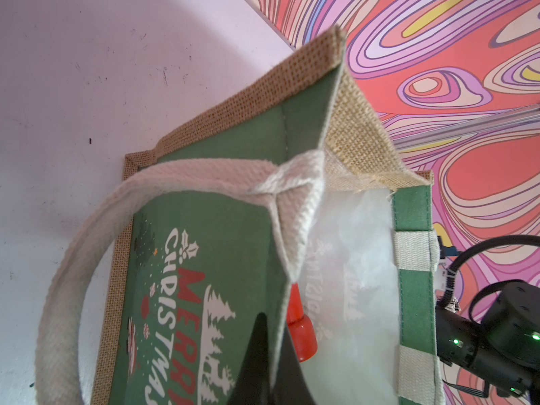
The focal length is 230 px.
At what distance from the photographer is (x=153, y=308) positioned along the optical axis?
0.145 m

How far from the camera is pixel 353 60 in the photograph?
0.562m

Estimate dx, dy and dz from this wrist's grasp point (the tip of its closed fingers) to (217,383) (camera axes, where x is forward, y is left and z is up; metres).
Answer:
(0.006, 0.022, -0.027)

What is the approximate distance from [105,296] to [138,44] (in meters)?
0.267

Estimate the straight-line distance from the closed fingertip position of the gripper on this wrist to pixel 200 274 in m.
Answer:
0.043

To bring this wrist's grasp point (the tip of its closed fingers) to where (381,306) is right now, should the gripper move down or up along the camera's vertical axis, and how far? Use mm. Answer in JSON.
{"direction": "down", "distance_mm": 52}

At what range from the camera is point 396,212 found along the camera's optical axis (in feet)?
0.793

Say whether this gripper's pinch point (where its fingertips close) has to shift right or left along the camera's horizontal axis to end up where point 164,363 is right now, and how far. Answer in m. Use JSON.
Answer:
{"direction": "left", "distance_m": 0.060}

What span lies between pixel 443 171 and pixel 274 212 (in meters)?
0.920

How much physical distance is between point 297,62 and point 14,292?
264 mm

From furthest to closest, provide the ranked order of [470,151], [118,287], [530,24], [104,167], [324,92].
[470,151]
[530,24]
[104,167]
[118,287]
[324,92]

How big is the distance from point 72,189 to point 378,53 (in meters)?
0.641

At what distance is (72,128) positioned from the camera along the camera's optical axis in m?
0.213

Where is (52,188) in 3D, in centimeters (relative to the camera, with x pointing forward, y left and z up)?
(19.9, 19.6, 1.2)

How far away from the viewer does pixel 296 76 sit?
0.075 meters

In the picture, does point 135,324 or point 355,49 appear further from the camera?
point 355,49

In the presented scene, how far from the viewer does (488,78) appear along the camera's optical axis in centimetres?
56.6

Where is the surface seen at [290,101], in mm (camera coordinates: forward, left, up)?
(79, -7, 33)

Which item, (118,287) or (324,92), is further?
(118,287)

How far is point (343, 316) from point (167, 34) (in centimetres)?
38.8

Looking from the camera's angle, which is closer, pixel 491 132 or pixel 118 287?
pixel 118 287

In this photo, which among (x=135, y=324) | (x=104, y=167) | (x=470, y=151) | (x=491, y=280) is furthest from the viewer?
(x=470, y=151)

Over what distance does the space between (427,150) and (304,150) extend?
940 mm

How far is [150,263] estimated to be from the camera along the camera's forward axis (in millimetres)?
159

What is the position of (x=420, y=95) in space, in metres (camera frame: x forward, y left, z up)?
(0.637, -0.421, 0.283)

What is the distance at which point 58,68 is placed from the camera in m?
0.209

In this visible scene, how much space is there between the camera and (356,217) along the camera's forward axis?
0.795ft
